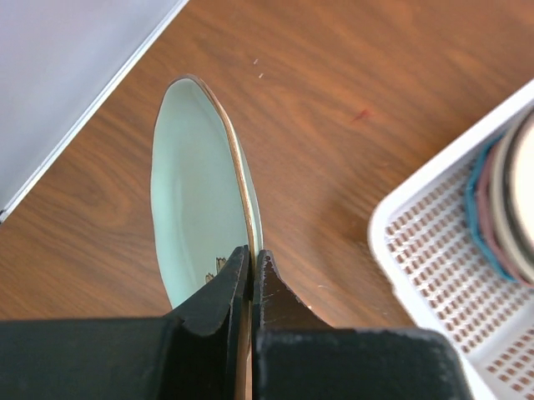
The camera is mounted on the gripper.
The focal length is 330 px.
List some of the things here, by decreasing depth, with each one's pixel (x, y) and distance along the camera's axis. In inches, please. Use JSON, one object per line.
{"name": "white plastic basket", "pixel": [420, 237], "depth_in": 14.3}
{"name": "stacked round plate", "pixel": [500, 189], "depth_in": 11.5}

